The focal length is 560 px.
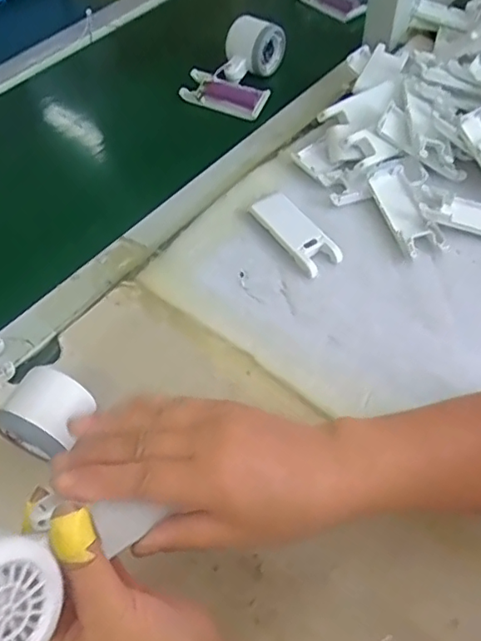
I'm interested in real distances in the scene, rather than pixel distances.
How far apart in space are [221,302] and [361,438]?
21.9 cm

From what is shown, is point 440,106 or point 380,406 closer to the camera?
point 380,406

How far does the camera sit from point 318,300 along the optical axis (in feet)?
1.642

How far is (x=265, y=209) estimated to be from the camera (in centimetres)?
53.6

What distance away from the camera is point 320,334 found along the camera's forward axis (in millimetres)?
479

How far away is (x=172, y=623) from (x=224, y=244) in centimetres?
34.6

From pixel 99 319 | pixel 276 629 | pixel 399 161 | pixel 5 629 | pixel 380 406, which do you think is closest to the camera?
pixel 5 629

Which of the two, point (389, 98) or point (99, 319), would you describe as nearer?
point (99, 319)

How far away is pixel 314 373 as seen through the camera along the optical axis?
1.513 ft

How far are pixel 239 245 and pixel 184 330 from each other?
0.106 meters

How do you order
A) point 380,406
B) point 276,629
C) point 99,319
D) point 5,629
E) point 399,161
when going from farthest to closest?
point 399,161 → point 99,319 → point 380,406 → point 276,629 → point 5,629

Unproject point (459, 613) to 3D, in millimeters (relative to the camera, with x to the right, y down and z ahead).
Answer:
(142, 190, 365)

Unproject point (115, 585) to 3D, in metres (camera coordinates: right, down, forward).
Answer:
(-0.059, 0.126, 0.266)

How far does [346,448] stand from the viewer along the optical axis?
31.4cm

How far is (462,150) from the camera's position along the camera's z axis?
565 mm

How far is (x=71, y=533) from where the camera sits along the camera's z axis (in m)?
0.263

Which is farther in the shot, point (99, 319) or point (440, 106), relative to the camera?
point (440, 106)

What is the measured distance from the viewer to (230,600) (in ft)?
1.206

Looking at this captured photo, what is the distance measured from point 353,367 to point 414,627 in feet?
0.627

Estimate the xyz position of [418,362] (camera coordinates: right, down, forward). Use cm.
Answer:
(14.7, 3.5, 46.7)

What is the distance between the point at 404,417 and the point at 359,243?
0.762 feet

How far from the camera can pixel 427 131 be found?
1.857ft

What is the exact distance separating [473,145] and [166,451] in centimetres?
44.7
